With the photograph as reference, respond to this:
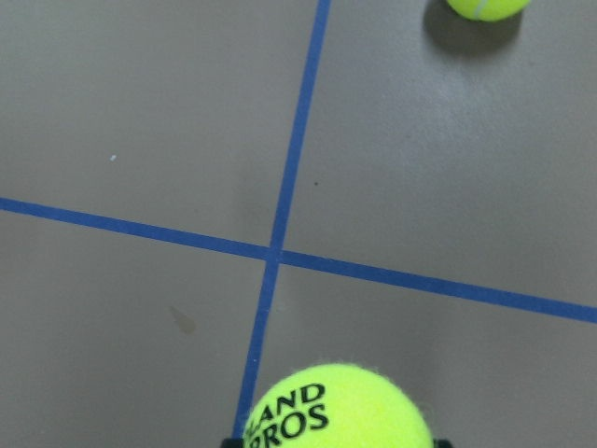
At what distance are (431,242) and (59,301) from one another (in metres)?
0.289

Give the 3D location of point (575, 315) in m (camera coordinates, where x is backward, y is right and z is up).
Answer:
(-0.282, 0.182, -0.061)

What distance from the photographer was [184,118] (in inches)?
13.52

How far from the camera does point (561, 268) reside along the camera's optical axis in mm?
287

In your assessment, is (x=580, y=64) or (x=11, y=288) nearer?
(x=580, y=64)

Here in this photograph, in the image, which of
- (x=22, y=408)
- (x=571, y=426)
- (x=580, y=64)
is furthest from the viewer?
(x=22, y=408)

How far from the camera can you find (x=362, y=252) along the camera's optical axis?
309mm

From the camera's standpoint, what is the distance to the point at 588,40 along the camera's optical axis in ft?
0.994

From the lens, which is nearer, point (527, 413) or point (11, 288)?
point (527, 413)

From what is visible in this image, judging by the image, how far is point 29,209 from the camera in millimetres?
354

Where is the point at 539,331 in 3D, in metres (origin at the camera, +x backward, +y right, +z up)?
(-0.285, 0.160, -0.073)

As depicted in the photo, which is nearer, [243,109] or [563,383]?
[563,383]

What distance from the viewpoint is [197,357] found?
0.318 meters

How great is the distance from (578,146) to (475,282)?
11.8 centimetres

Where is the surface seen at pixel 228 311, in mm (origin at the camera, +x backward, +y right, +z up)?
(-318, -52, -66)

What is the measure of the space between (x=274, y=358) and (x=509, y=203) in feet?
0.648

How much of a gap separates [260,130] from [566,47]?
0.748 feet

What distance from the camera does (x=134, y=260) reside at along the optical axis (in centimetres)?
33.4

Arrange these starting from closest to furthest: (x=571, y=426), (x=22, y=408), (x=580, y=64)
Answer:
(x=571, y=426) < (x=580, y=64) < (x=22, y=408)

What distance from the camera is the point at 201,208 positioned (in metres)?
0.331

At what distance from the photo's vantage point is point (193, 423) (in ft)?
1.024

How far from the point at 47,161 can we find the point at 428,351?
33.5 cm

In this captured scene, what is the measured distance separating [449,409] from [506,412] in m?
0.037
